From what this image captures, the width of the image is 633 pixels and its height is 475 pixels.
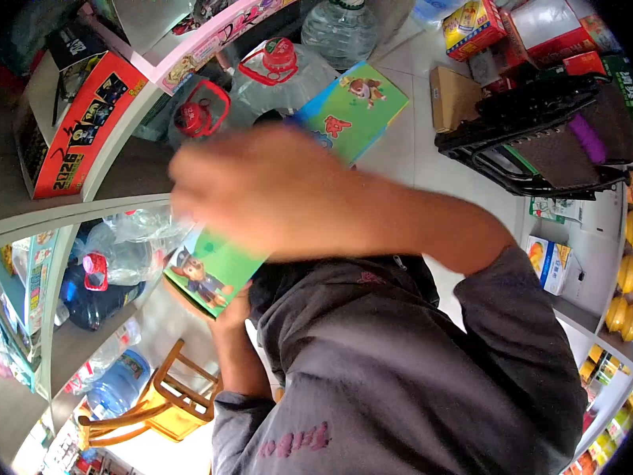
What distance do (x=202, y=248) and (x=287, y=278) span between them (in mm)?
254

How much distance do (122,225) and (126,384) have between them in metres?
1.003

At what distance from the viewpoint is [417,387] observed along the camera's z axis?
0.192 meters

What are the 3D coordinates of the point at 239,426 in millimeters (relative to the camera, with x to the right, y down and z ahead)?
(-111, 281, 266)

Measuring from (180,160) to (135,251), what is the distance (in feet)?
2.250

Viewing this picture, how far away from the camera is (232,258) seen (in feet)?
0.674

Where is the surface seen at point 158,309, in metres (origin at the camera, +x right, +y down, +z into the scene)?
(-0.772, 0.348, 0.965)

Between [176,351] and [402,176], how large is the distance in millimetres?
1308

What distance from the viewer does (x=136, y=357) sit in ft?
3.081

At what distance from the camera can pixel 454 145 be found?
823mm

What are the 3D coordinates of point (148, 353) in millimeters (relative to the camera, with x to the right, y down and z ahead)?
(-922, 637, 983)

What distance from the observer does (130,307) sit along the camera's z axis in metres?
0.812

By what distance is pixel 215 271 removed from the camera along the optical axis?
203 mm

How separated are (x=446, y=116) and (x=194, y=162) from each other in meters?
1.018

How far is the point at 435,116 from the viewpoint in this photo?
87.3 centimetres

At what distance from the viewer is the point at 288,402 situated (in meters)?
0.261

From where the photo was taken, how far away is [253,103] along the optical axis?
0.506 m
